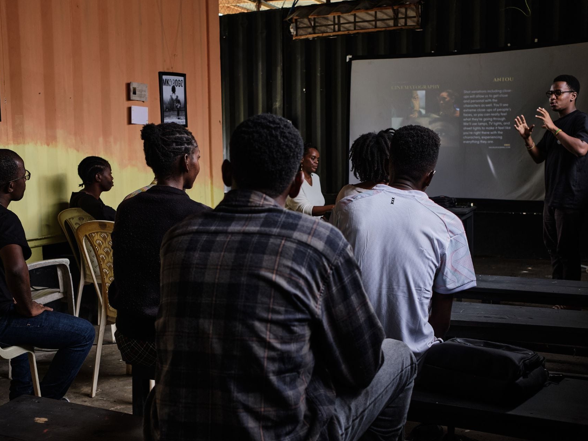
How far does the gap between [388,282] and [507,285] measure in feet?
5.29

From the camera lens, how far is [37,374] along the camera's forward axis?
107 inches

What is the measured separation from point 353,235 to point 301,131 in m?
6.15

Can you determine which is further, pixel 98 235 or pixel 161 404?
pixel 98 235

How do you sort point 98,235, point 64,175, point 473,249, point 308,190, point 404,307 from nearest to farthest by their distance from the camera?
point 404,307 → point 98,235 → point 64,175 → point 308,190 → point 473,249

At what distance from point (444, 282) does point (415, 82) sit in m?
5.69

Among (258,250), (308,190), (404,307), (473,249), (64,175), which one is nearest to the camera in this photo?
(258,250)

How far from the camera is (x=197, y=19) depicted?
5.78 m

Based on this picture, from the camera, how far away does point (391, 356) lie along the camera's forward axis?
1.66m

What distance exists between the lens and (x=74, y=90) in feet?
14.9

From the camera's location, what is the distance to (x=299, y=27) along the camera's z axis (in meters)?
7.11

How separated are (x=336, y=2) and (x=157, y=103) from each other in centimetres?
279

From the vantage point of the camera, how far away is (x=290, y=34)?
7.84 meters

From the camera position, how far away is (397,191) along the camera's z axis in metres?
2.05

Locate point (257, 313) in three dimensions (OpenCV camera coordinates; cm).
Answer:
(-7, 18, 120)

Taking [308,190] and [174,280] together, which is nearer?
[174,280]

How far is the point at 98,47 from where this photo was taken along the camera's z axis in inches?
186

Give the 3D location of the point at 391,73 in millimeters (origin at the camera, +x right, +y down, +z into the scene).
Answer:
(1178, -1769, 7396)

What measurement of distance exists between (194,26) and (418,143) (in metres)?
4.19

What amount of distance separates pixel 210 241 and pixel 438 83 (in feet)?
21.1

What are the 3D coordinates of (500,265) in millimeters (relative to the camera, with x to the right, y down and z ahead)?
(2290, 500, 6834)

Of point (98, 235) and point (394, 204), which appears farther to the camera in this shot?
point (98, 235)

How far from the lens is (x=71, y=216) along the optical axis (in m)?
4.12
